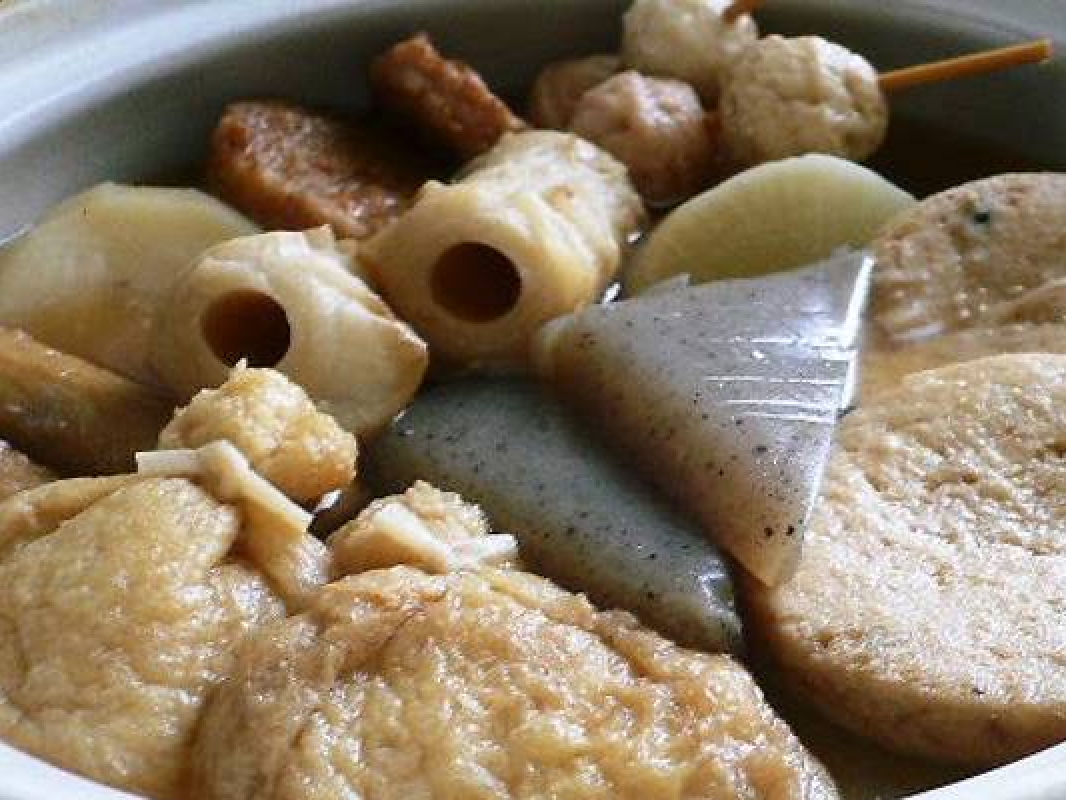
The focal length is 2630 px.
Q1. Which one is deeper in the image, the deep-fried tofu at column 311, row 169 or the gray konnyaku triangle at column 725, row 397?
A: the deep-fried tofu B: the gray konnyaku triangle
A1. A

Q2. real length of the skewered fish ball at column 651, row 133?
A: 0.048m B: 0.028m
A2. B

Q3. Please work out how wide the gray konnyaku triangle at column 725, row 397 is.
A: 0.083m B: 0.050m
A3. B

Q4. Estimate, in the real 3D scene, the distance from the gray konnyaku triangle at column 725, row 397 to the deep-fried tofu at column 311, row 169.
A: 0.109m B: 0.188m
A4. A

